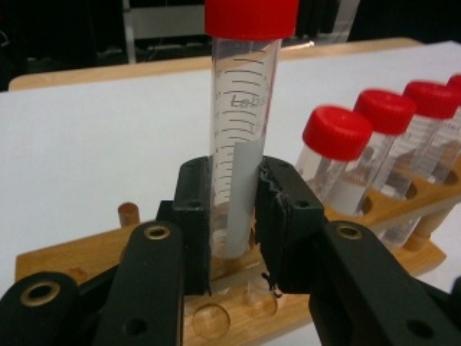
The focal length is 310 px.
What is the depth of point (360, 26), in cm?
145.6
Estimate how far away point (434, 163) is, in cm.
15.2
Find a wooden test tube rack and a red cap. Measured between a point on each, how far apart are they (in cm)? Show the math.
Wooden test tube rack: at (226, 320), depth ≈ 16.6 cm
Red cap: at (337, 133), depth ≈ 9.7 cm
Gap in the image plane ≈ 9.6 cm
Depth gap = 16.6 - 9.7 = 6.9 cm
Total distance = √(gap in the image plane² + depth gap²) = √(9.6² + 6.9²) = 11.8 cm
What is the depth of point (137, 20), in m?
1.626
